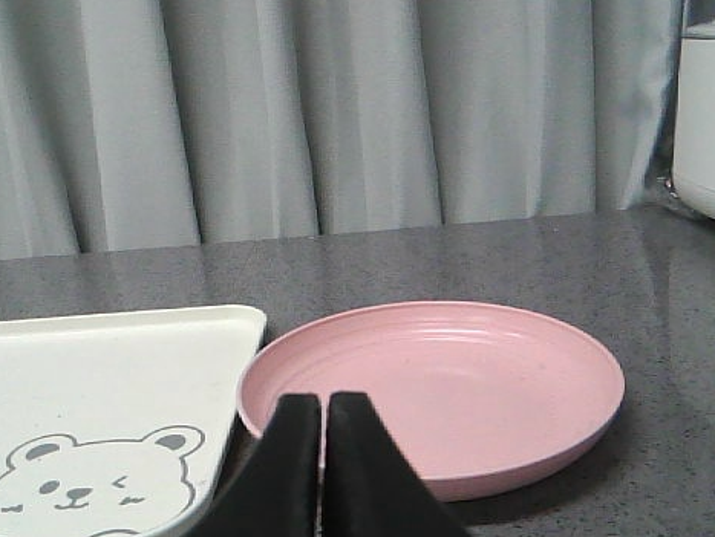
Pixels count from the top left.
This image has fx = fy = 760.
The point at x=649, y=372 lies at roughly 0.445 meters from the camera.
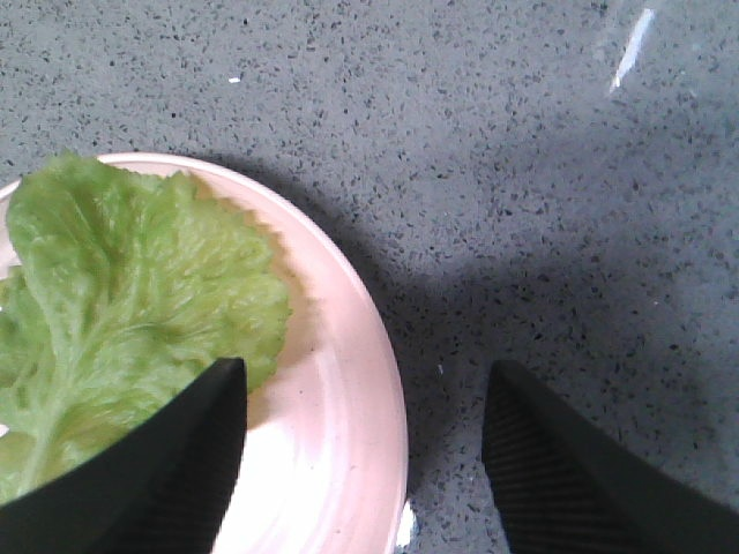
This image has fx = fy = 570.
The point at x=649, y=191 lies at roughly 0.211 meters from the camera.
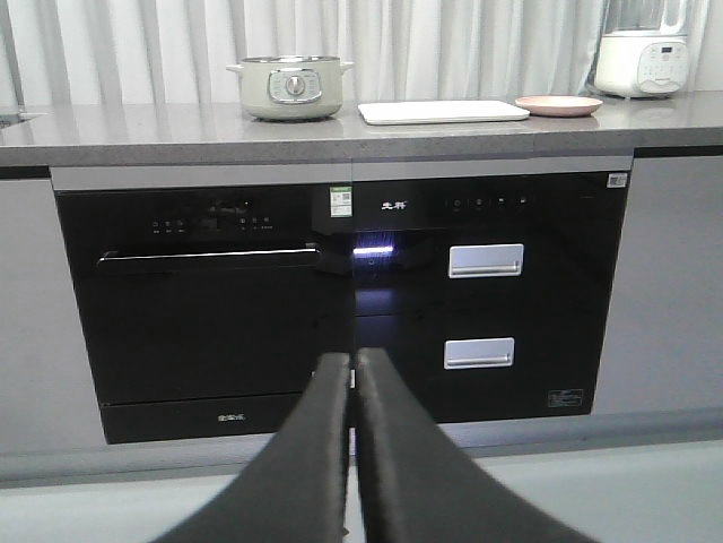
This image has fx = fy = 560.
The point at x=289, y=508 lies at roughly 0.064 meters from the camera.
